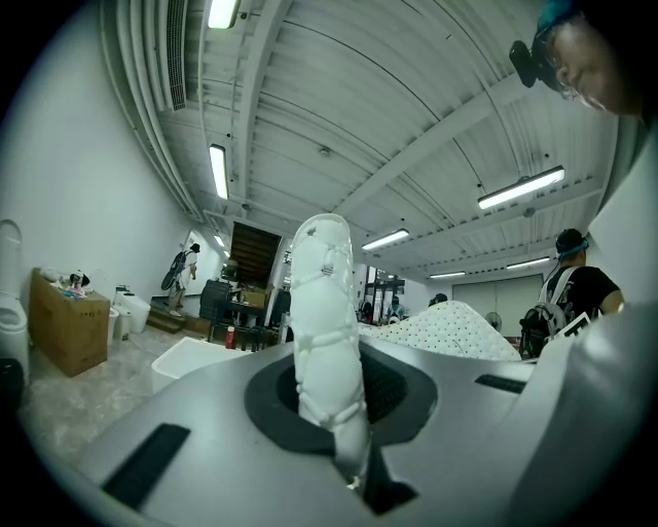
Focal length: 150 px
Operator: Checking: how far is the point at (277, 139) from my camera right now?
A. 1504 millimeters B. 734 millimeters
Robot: A.
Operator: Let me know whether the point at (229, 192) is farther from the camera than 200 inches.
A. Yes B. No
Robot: B.
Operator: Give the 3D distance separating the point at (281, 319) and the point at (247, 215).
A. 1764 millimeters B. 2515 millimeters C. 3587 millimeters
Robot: B.
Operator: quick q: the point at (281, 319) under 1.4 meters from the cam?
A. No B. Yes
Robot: A.
